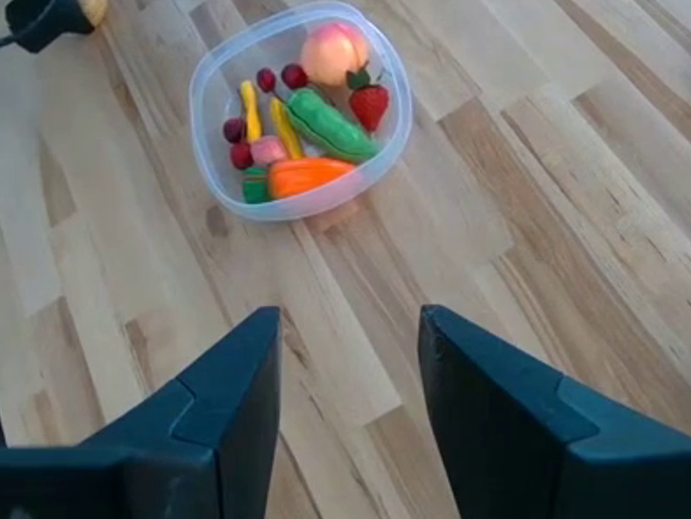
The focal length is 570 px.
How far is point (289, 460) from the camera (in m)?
0.415
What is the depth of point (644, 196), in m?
0.404
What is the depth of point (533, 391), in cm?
7.0
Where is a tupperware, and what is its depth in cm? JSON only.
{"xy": [301, 108], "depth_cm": 45.4}
